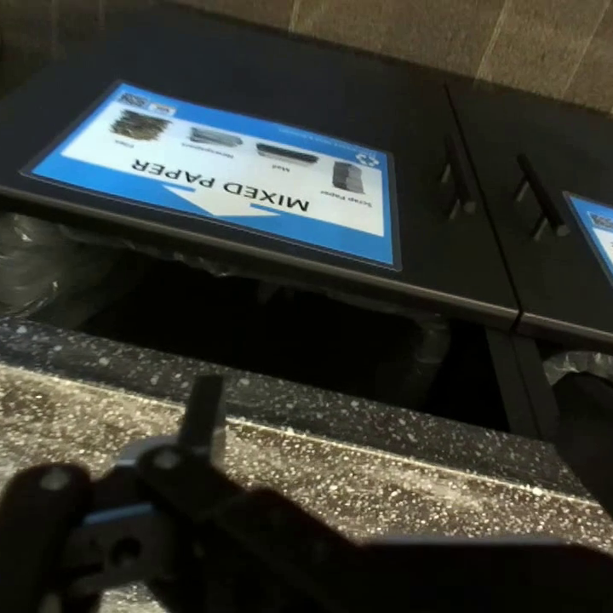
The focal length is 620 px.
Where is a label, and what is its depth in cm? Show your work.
Pixel: (169, 154)
Edge pixels: (73, 129), (394, 212)
Size in the image = √((394 − 73)² + (212 − 129)²) = 332 px
Physical size ≈ 28.5 cm
Distance from the camera = focal length × physical size ÷ size in the image = 620 × 28.5 ÷ 332 = 53.2 cm
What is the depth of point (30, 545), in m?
0.090
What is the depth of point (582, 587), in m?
0.087
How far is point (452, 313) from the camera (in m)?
0.465
